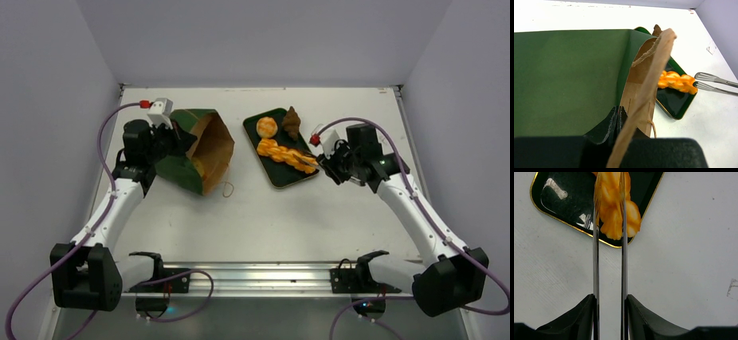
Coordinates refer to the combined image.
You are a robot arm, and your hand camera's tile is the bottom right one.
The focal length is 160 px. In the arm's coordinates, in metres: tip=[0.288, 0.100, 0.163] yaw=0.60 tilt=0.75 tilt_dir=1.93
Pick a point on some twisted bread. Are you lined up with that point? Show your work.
Twisted bread: pixel (612, 204)
Going straight down, the gripper lands at: (593, 269)
Gap right in the image ≈ 0.030 m
Gap up in the image ≈ 0.108 m
Image right, in the arm's axes = (cos(yaw), sin(yaw)) = (cos(0.60), sin(0.60)) = (0.825, 0.565)
Image up, in the arm's axes = (-sin(yaw), cos(yaw)) = (-0.565, 0.825)
Move = gap right · image right + gap up · image up = 0.030 · (0.825, 0.565) + 0.108 · (-0.565, 0.825) = (-0.036, 0.106) m
New position = tip + move = (0.288, 0.100) + (-0.036, 0.106) = (0.252, 0.206) m
Length of the move = √((-0.036)² + 0.106²) = 0.112 m
Lined up (within 0.02 m)? 0.112 ≥ 0.02, so no
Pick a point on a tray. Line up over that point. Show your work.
Tray: pixel (559, 200)
Going straight down, the gripper lands at: (593, 269)
Gap right in the image ≈ -0.054 m
Gap up in the image ≈ 0.117 m
Image right, in the arm's axes = (cos(yaw), sin(yaw)) = (cos(0.60), sin(0.60)) = (0.825, 0.565)
Image up, in the arm's axes = (-sin(yaw), cos(yaw)) = (-0.565, 0.825)
Move = gap right · image right + gap up · image up = -0.054 · (0.825, 0.565) + 0.117 · (-0.565, 0.825) = (-0.111, 0.066) m
New position = tip + move = (0.288, 0.100) + (-0.111, 0.066) = (0.177, 0.166) m
Length of the move = √((-0.111)² + 0.066²) = 0.129 m
Already lined up (within 0.02 m)? 0.129 ≥ 0.02, so no
